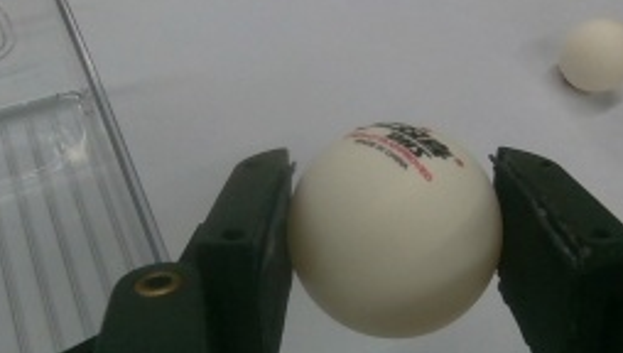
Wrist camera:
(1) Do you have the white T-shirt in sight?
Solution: No
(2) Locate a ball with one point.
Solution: <393, 231>
